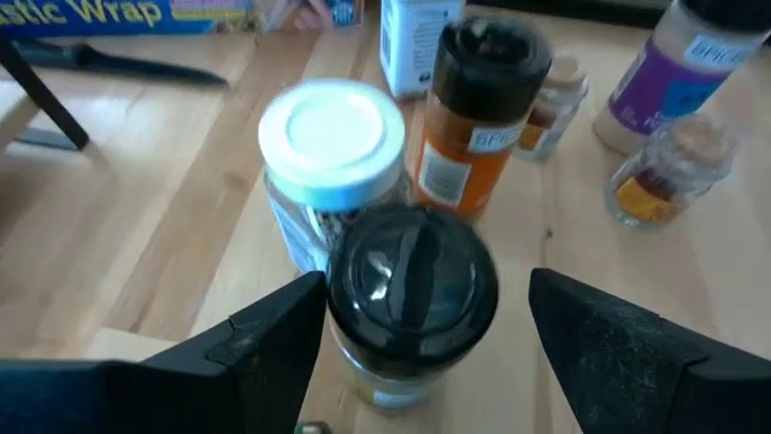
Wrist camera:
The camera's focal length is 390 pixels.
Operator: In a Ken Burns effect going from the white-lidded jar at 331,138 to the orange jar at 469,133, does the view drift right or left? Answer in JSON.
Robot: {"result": "right"}
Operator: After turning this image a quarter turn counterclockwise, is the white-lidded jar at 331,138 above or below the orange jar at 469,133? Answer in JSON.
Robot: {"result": "below"}
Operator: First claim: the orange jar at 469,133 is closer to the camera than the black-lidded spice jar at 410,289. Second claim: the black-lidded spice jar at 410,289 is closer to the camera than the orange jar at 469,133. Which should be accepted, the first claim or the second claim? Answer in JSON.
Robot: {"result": "the second claim"}
